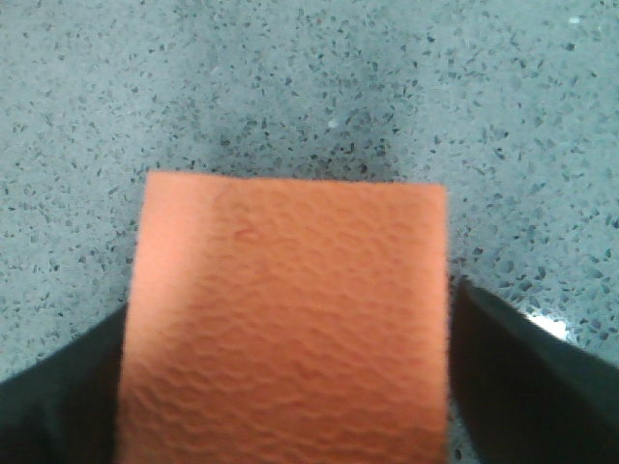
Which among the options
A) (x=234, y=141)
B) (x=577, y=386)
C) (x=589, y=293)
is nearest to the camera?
(x=577, y=386)

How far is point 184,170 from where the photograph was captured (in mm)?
167

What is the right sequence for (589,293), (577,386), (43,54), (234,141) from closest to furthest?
(577,386) < (589,293) < (234,141) < (43,54)

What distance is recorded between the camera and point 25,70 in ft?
0.615

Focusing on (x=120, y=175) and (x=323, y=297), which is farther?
(x=120, y=175)

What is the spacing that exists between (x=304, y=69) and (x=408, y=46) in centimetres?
3.6

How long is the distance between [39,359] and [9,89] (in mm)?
104

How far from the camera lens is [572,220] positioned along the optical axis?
0.139 metres

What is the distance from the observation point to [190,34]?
176 millimetres

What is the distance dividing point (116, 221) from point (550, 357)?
14.2 cm

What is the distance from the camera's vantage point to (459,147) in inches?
5.88

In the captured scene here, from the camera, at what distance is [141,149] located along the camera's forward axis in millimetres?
171

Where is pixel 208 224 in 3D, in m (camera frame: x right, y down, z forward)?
(-0.020, 0.003, 0.094)

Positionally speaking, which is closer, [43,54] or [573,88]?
[573,88]

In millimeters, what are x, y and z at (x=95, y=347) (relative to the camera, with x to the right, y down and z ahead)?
(-37, 24, 83)

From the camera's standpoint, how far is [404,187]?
0.291ft

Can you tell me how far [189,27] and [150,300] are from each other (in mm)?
120

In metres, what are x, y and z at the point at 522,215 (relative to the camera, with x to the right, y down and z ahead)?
(0.063, 0.001, 0.142)

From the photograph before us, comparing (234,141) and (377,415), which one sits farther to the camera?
(234,141)

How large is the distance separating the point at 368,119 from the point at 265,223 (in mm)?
78

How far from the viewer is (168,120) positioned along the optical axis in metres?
0.171

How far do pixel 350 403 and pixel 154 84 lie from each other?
5.41 inches

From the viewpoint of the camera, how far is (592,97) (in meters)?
0.144
